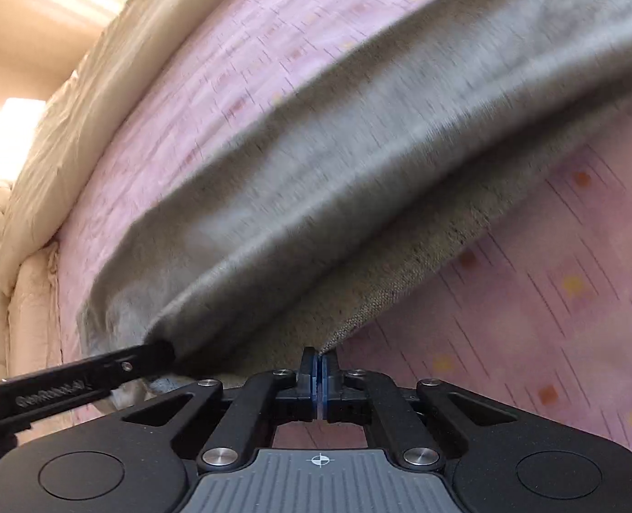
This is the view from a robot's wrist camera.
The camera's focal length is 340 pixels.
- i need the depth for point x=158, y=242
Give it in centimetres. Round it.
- 30 cm
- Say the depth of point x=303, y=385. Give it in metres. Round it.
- 0.10 m
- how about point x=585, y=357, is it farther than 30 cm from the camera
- nope
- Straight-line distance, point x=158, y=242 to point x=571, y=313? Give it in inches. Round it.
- 13 in
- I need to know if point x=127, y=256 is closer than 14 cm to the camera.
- nope
